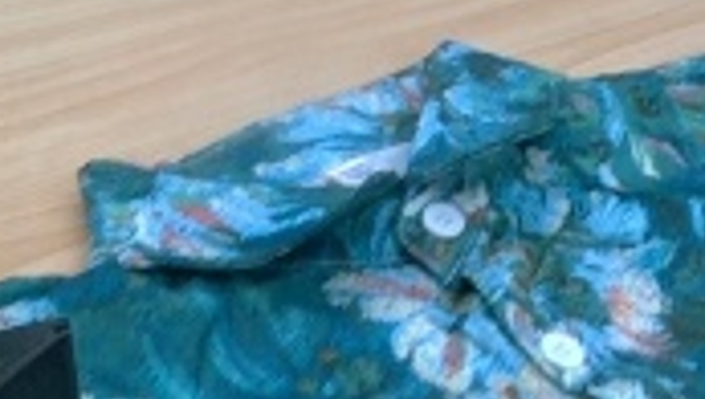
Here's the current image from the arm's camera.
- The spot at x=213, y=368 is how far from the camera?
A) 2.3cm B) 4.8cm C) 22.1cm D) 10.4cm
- C
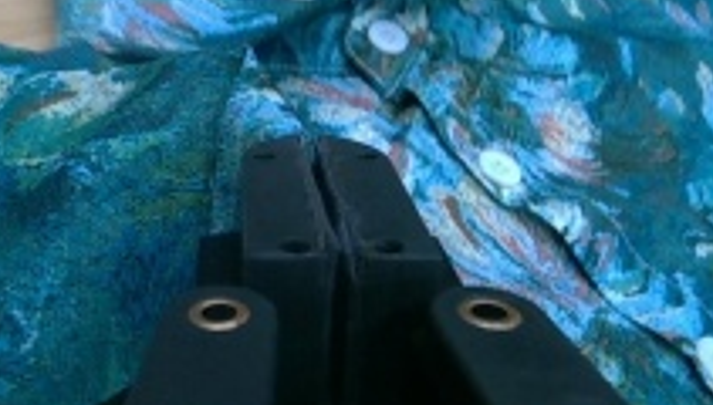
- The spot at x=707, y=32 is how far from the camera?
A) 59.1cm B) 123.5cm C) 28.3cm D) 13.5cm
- C
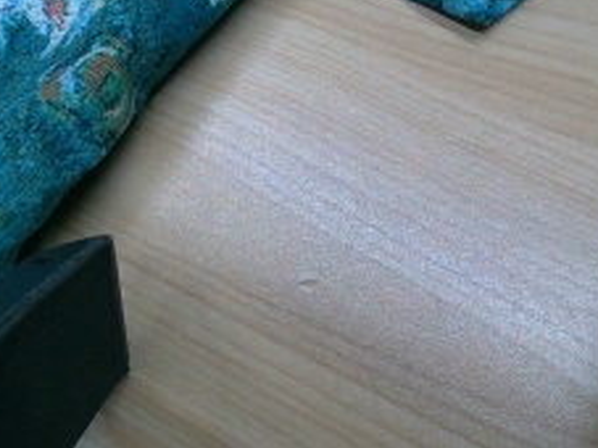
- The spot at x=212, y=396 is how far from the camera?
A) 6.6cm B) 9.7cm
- B
